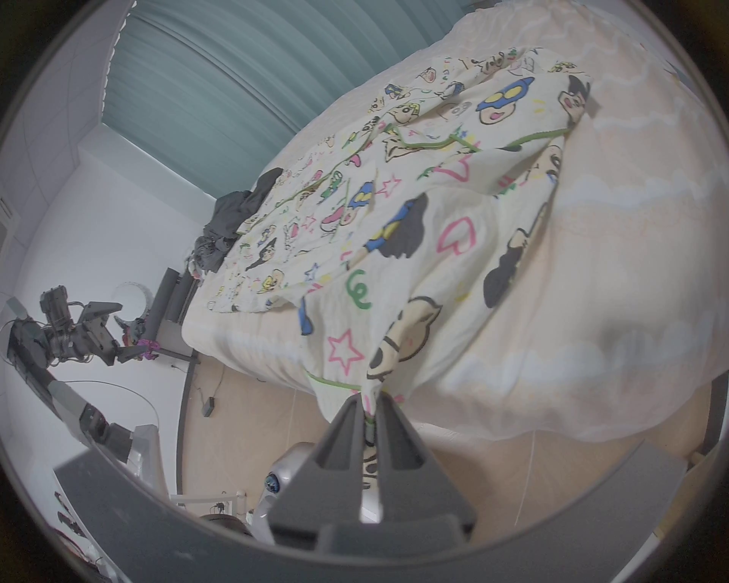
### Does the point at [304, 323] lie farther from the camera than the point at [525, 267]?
yes

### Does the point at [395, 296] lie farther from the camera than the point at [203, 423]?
no

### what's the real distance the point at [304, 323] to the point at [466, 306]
That's roughly 8.6 centimeters.

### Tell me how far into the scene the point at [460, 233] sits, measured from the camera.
8.0 centimeters or so.

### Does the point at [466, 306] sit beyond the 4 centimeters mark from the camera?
yes

